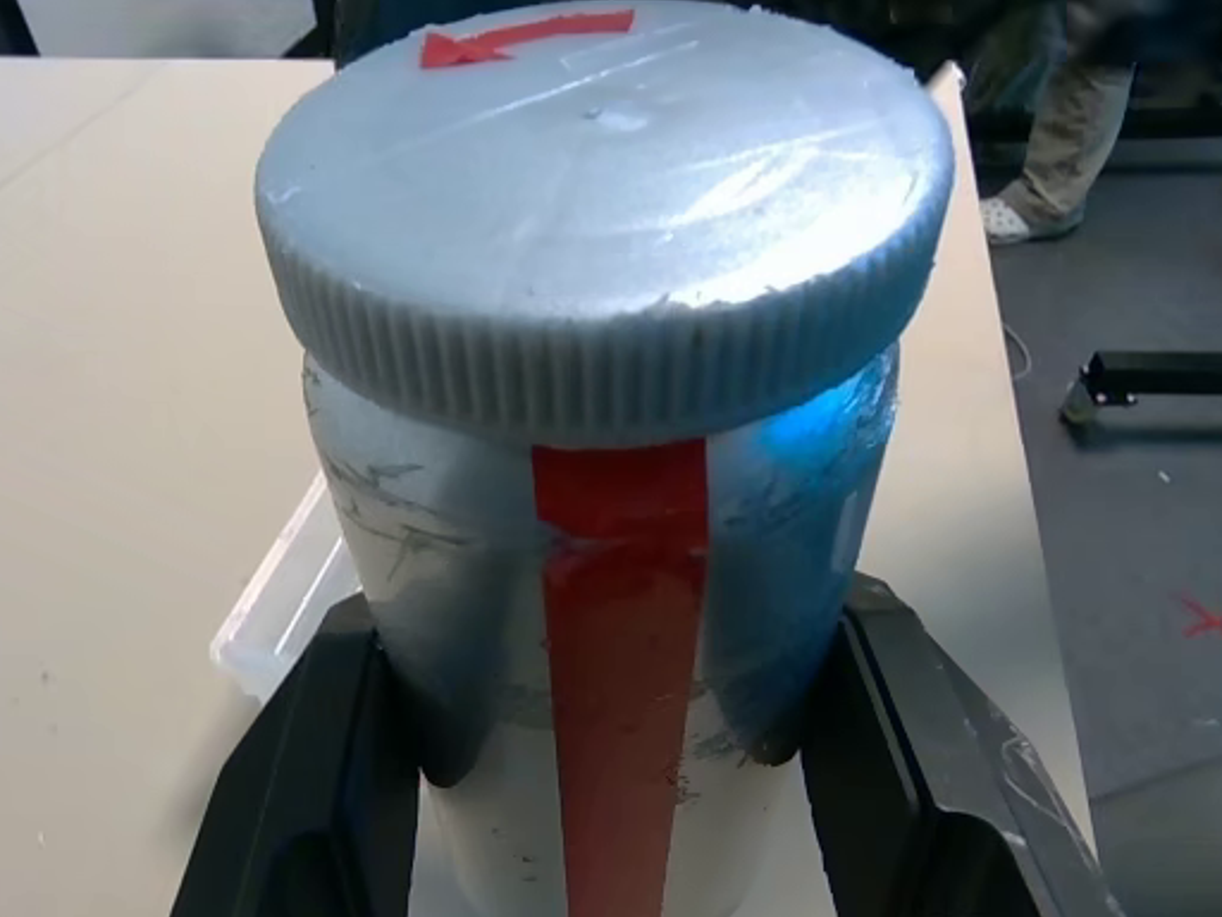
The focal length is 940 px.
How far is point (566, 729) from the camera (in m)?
0.09
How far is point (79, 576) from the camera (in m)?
0.32
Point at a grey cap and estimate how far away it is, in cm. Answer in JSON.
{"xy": [645, 235], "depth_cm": 6.4}
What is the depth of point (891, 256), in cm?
6.3
